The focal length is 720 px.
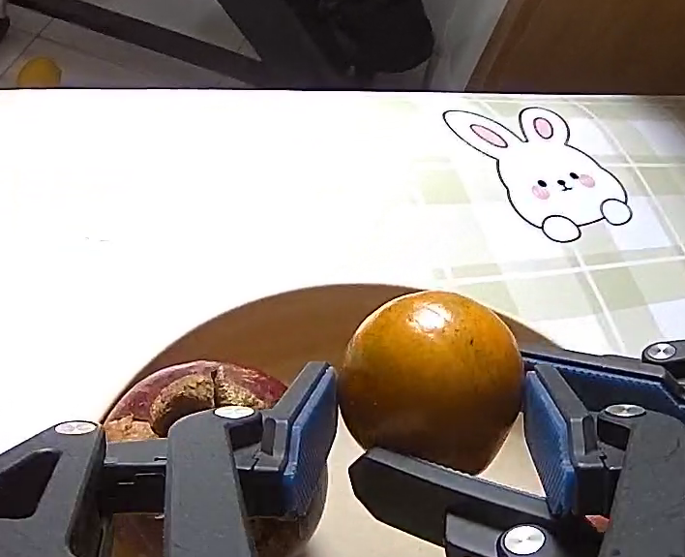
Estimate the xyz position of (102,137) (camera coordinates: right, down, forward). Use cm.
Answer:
(-10.0, -5.6, 28.2)

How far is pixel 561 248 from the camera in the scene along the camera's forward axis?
1.003 feet

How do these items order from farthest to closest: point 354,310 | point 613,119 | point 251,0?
point 251,0 > point 613,119 > point 354,310

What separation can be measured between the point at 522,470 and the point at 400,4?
0.971 m

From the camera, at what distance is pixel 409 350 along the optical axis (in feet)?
0.479

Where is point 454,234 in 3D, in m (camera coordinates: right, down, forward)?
(0.046, -0.018, 0.296)

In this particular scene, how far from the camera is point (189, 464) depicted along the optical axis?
0.094m

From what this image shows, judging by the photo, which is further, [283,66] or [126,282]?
[283,66]

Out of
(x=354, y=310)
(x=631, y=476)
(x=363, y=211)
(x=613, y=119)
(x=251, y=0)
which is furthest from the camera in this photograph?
(x=251, y=0)

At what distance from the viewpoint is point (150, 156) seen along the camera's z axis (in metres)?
0.282

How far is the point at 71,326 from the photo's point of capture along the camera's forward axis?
231mm

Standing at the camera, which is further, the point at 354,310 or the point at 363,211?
the point at 363,211

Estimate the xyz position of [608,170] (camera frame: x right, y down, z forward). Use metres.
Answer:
(0.134, -0.053, 0.346)

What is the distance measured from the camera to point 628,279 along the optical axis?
0.304 metres

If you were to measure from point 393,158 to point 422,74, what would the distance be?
84.1 cm

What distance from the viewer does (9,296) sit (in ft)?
0.756

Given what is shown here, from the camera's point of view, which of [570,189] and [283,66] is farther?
[283,66]

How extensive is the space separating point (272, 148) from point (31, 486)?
229mm

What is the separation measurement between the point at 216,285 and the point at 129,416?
9.4 centimetres

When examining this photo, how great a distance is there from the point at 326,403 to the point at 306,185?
0.169 metres

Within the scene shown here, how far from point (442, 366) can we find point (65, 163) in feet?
0.627

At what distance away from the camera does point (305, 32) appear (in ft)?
3.066

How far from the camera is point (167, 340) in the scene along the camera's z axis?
23.8cm
